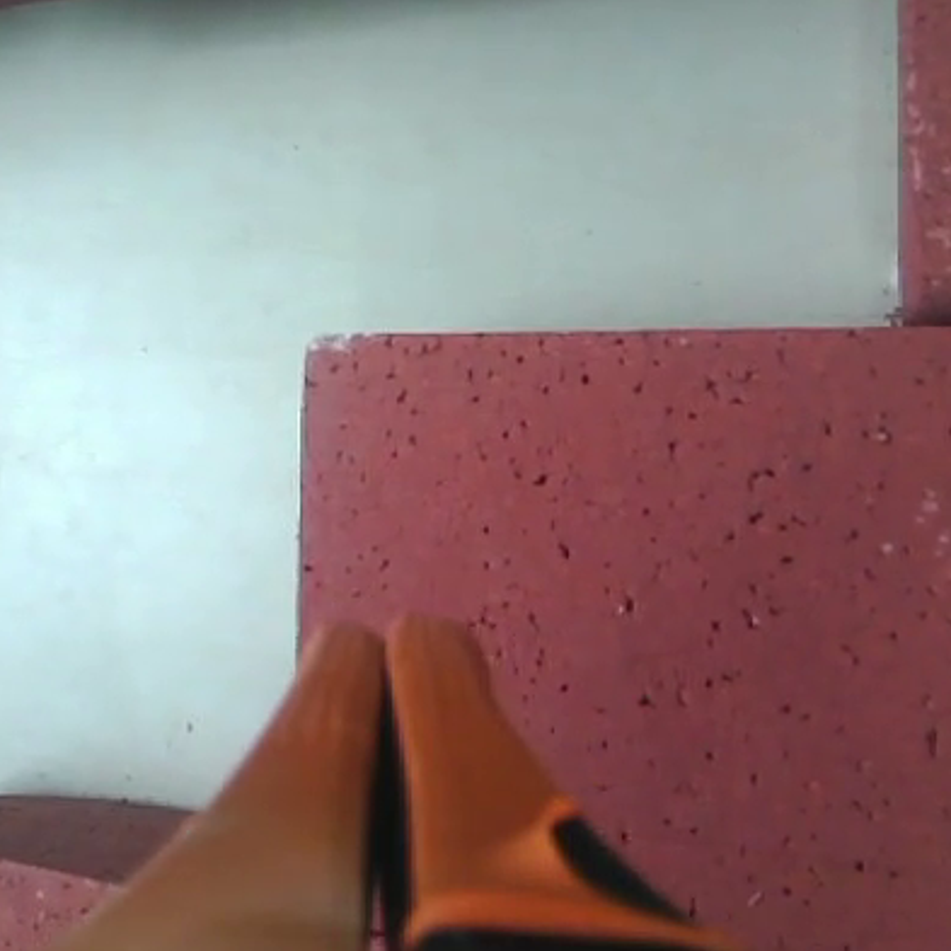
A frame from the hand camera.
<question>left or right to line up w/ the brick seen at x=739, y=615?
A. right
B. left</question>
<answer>A</answer>
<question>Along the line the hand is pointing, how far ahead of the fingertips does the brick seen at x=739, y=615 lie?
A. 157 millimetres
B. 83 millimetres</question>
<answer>B</answer>
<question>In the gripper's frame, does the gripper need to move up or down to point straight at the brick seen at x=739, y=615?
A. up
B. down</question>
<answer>B</answer>
